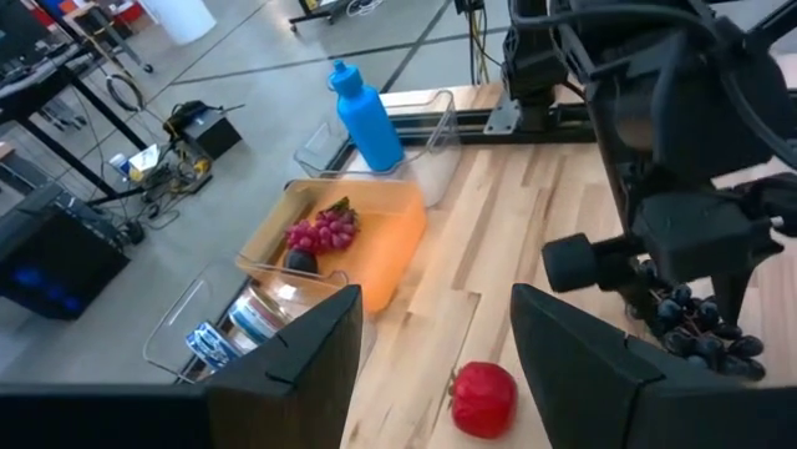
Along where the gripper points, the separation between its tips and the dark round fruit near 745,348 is 18.3 cm.
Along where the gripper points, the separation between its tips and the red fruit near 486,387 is 19.9 cm.
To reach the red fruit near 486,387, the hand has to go right.
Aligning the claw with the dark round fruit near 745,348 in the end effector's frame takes 27.6 cm to the right and 15.3 cm down.
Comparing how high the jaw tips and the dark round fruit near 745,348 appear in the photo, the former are higher.
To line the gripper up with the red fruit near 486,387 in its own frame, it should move 6.6 cm to the right and 20.6 cm down.
